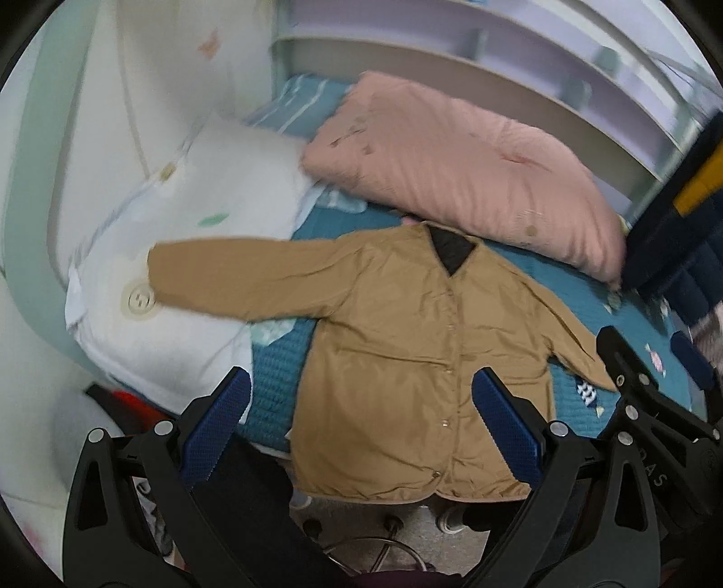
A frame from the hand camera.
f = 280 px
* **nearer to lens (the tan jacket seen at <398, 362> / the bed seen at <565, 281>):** The tan jacket
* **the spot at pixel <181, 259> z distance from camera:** 409mm
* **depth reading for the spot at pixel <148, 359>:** 337mm
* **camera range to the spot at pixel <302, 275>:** 525mm
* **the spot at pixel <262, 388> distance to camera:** 420mm
